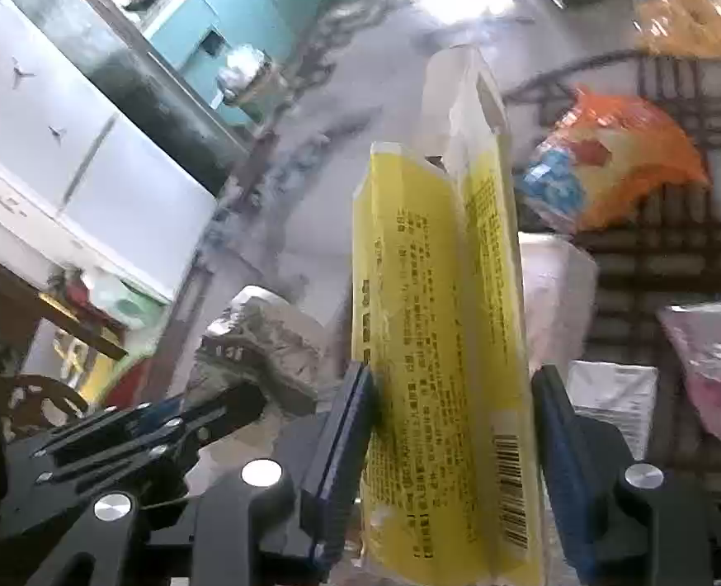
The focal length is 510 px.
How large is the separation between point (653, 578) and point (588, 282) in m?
0.205

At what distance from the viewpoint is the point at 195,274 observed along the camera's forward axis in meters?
0.508

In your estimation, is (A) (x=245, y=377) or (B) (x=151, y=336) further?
(B) (x=151, y=336)

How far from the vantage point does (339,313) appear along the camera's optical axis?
0.372 meters

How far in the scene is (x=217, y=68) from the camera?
80.62 inches

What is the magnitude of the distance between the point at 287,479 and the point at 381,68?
1.658ft

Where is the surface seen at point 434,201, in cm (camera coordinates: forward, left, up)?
(13.2, -1.9, 2.4)

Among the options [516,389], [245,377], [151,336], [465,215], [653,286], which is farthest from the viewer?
[151,336]

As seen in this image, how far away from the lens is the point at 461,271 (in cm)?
12.7

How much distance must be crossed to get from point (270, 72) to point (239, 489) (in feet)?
6.857

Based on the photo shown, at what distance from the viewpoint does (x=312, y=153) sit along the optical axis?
0.494 meters

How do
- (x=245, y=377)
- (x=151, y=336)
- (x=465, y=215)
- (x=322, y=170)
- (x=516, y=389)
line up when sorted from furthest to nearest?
(x=151, y=336) > (x=322, y=170) > (x=245, y=377) > (x=465, y=215) > (x=516, y=389)

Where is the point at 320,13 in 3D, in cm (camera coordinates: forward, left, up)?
(257.9, 28.3, 157.1)

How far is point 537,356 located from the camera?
0.217 m

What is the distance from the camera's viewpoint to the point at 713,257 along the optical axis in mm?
234

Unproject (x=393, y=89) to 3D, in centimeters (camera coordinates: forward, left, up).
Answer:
(47.8, -2.8, 20.2)

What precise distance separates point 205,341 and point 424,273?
0.135 meters

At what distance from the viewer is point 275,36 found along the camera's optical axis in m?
2.318

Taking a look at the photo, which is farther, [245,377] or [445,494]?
[245,377]

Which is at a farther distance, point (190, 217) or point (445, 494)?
point (190, 217)

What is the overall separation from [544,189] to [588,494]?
202mm

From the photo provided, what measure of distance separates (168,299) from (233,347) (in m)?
1.845

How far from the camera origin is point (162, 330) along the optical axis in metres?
0.498
